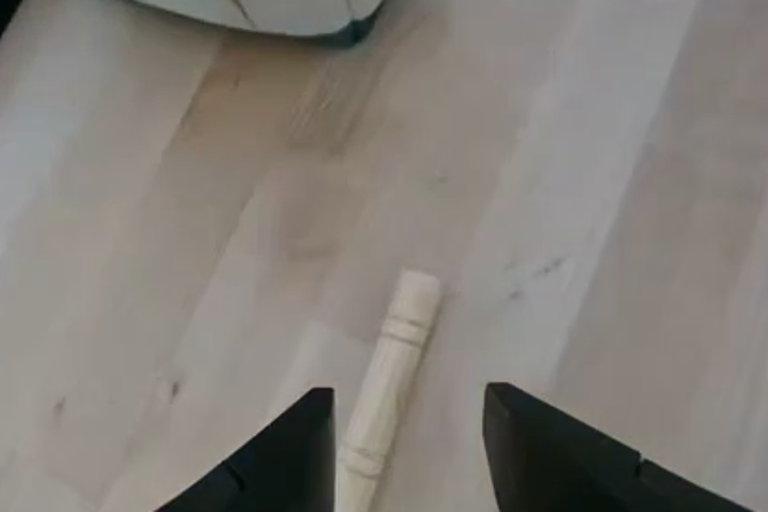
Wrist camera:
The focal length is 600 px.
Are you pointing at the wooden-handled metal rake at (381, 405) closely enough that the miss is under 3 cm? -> No
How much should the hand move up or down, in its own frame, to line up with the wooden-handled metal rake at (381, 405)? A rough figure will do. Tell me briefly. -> It's 6 cm down.
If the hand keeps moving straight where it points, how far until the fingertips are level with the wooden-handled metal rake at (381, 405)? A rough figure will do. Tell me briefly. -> Roughly 10 cm.
